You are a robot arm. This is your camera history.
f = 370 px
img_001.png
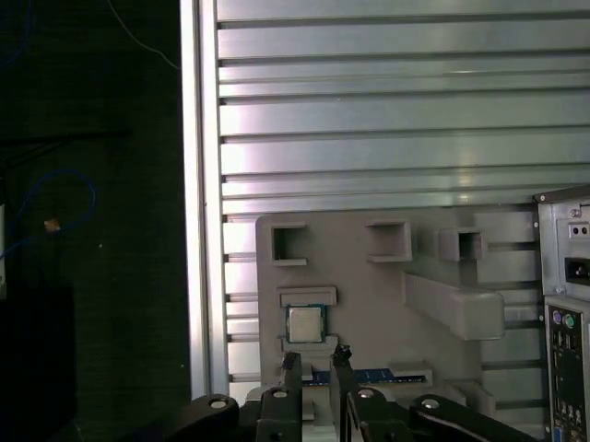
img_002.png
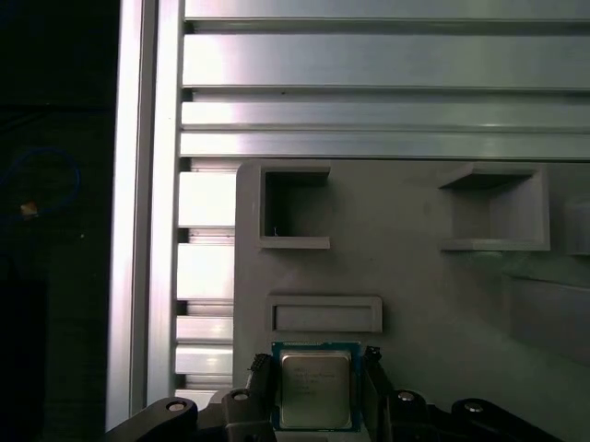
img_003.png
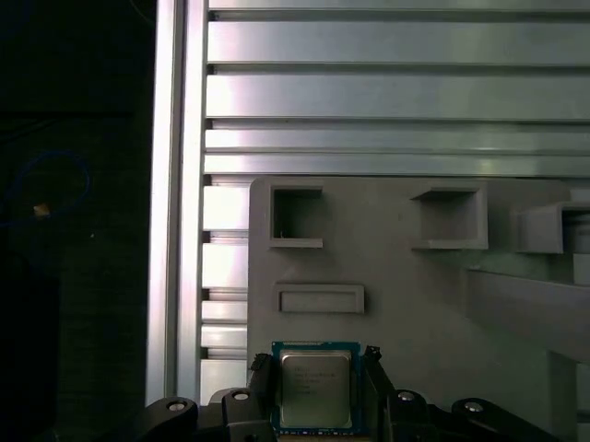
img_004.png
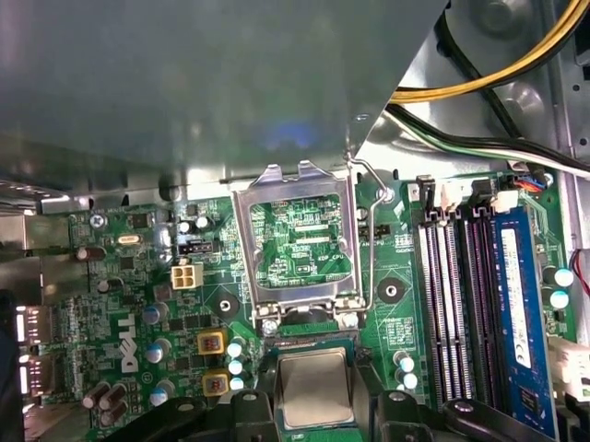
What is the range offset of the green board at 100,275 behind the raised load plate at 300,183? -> From the viewpoint, the green board at 100,275 is farther than the raised load plate at 300,183 by approximately 2.7cm.
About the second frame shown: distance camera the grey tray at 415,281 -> The depth of the grey tray at 415,281 is 19.2cm.
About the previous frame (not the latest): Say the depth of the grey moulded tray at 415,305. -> The grey moulded tray at 415,305 has a depth from the camera of 24.2cm.
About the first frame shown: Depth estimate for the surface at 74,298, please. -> From where the picture was taken, the surface at 74,298 is about 122.3cm away.
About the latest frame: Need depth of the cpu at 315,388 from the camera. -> The distance from the camera to the cpu at 315,388 is 15.6cm.
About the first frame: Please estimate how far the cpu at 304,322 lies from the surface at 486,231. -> A string stretched from the cpu at 304,322 to the surface at 486,231 would measure 20.6cm.
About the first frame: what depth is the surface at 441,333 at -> Relative to the camera, the surface at 441,333 sits at a depth of 36.1cm.
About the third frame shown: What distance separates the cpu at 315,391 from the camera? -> The distance from the camera to the cpu at 315,391 is 15.0cm.
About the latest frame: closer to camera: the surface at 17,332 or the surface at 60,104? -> Weighing the surface at 17,332 against the surface at 60,104 for camera distance, the nearer is the surface at 60,104.
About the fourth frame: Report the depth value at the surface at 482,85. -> The distance from the camera to the surface at 482,85 is 13.2cm.
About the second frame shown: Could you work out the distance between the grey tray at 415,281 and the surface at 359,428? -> Measured point to point, the grey tray at 415,281 and the surface at 359,428 are 7.8cm apart.
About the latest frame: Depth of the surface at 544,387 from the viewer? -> Looking through the camera, the surface at 544,387 is about 13.1cm away.
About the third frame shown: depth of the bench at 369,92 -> The distance between the lens and the bench at 369,92 is 25.8cm.
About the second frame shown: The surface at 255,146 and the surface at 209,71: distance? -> In the real scene, the surface at 255,146 and the surface at 209,71 are separated by 5.2cm, point to point.
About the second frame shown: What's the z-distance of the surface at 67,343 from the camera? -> The estimated depth of the surface at 67,343 from the camera is 105.8cm.
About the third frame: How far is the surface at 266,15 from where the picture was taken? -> In camera coordinates, the surface at 266,15 has a depth of 26.4cm.
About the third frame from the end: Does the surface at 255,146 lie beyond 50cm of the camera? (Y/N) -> N
